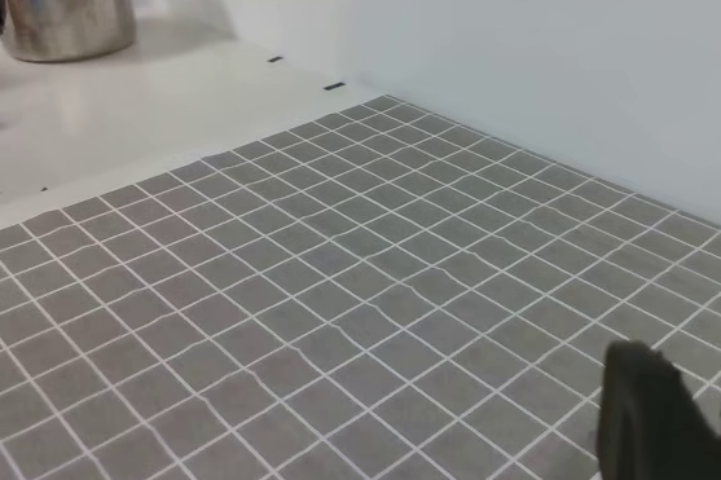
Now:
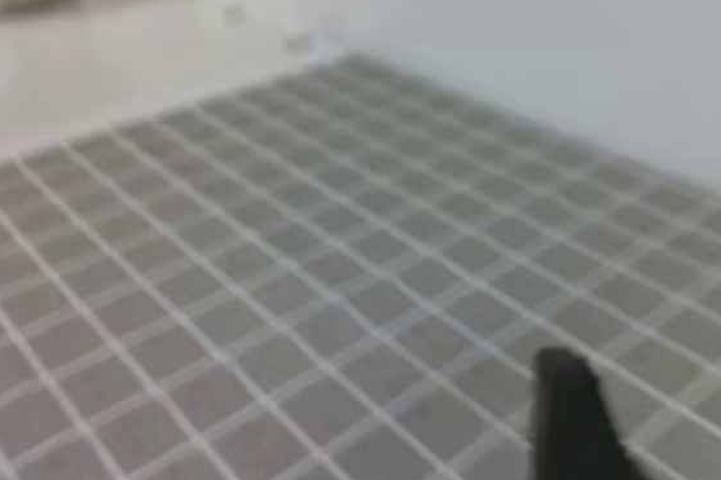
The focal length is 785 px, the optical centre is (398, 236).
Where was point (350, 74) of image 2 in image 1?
[381, 113]
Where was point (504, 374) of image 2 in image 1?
[524, 331]
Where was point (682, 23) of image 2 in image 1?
[647, 81]
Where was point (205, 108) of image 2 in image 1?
[268, 141]
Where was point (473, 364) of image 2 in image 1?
[501, 325]
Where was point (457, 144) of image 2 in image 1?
[475, 170]
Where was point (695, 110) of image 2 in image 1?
[658, 145]
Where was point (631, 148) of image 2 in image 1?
[610, 173]
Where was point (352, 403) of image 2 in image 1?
[420, 349]
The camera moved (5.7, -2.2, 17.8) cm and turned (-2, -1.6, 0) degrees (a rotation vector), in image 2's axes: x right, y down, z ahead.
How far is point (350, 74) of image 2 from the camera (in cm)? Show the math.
In image 1: (381, 113)
Lens distortion: small
Corrected for the turn = (381, 113) rotated by (2, 1.6, 0) degrees = (403, 85)
Parallax in x = 403 - 350 = 53 px
Pixels from centre = 403 - 398 = 5 px
Depth = (focal length * move right - pixels from centre * move ahead) / parallax = (785 * 5.7 - 5 * 17.8) / 53 = (4474.5 - 89) / 53 = 4385.5 / 53 = 82.7 cm
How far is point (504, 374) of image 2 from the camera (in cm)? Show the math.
In image 1: (524, 331)
Lens distortion: small
Corrected for the turn = (524, 331) rotated by (2, 1.6, 0) degrees = (546, 304)
Parallax in y = 304 - 374 = -70 px
Pixels from centre = 304 - 236 = 68 px
Depth = (focal length * move down - pixels from centre * move ahead) / parallax = (785 * (-2.2) - 68 * 17.8) / (-70) = (-1727 - 1210.4) / (-70) = -2937.4 / (-70) = 42.0 cm
